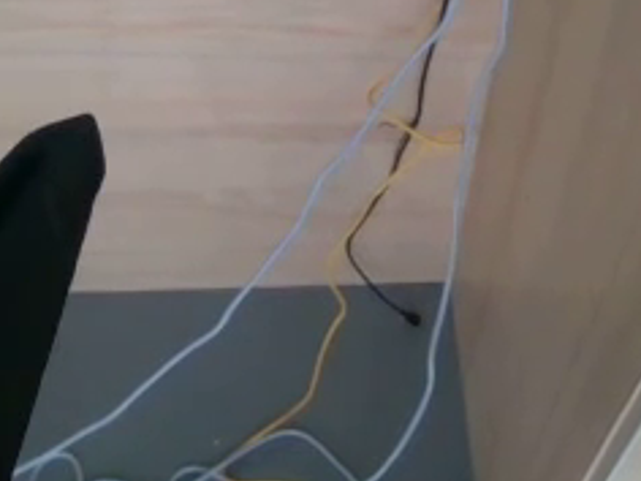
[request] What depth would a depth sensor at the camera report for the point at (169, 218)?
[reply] roughly 114.6 cm
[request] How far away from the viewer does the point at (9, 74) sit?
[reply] roughly 95.7 cm
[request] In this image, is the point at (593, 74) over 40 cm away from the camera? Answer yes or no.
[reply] yes
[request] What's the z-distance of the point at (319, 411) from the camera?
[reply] roughly 114.8 cm
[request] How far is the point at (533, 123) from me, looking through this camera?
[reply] roughly 78.6 cm
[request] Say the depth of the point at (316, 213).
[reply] roughly 113.1 cm
